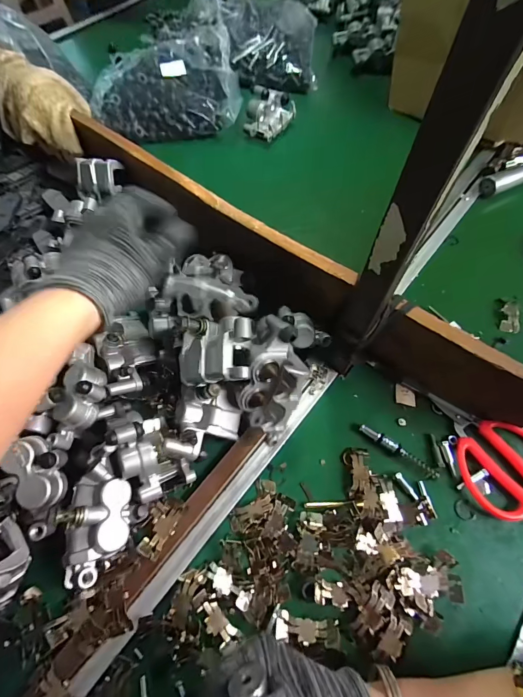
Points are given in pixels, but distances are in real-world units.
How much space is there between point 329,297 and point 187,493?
0.805 feet

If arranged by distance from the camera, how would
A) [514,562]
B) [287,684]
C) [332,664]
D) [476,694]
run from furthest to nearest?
[514,562]
[332,664]
[476,694]
[287,684]

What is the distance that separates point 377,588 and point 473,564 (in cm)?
9.8

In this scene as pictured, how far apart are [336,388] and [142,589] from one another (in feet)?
0.89

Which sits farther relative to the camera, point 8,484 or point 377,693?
point 8,484

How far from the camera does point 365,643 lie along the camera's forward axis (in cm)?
29.3

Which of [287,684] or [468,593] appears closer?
[287,684]

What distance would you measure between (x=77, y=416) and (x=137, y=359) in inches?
3.25

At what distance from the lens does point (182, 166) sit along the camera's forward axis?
2.085 feet

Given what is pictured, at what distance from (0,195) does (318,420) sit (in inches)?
21.43

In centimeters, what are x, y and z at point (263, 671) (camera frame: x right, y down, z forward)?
(0.1, 21.0, 22.8)

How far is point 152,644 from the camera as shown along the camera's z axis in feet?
0.97

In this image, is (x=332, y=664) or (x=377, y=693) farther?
(x=332, y=664)

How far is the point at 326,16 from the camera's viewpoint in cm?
81.9

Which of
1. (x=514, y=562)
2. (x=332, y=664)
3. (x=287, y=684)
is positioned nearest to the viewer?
(x=287, y=684)

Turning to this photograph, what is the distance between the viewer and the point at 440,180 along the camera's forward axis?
19.0 cm

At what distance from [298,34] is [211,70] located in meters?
0.20

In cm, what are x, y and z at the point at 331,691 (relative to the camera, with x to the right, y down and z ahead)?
(4.5, 22.1, 22.6)

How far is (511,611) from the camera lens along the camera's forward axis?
31.0 centimetres

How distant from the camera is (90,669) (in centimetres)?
28.7

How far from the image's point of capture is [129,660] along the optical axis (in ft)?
0.96

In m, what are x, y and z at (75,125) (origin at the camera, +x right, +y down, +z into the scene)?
(-0.257, -0.308, 0.485)

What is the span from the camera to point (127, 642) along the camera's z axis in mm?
294
